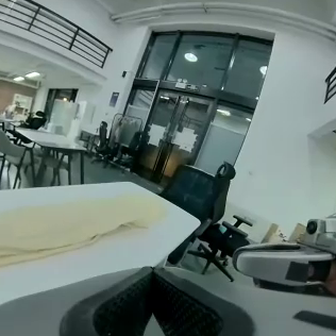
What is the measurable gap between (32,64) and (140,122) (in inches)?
163.08

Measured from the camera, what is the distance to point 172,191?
58.92 inches

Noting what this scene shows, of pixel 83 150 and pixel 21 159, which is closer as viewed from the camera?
pixel 21 159

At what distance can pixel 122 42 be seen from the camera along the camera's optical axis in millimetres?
4697

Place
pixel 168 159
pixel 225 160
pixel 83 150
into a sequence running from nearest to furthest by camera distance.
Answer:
1. pixel 83 150
2. pixel 225 160
3. pixel 168 159

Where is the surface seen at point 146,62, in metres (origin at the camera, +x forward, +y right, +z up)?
(4.824, -0.632, 3.458)

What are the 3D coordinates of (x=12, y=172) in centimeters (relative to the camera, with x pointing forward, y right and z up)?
(190.4, -246.5, 0.1)

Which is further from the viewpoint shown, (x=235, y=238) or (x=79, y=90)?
(x=79, y=90)

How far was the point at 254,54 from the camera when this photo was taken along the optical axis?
3503 mm

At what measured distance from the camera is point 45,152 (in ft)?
4.776

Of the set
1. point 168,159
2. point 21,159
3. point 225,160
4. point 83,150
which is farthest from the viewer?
point 168,159

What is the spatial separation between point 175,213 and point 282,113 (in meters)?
3.384

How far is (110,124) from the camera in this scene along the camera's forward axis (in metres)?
4.790

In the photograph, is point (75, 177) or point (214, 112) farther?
point (214, 112)

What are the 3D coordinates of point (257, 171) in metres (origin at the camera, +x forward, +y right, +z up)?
(3.149, 1.843, -0.044)

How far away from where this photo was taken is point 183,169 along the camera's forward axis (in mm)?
1571

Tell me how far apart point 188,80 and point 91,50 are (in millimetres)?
3241

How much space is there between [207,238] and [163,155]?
3.116 meters

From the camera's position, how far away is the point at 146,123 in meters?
4.579

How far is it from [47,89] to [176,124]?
597.6 cm

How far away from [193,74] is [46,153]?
4.123 metres

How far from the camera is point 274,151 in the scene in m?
3.024

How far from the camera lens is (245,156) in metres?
3.272
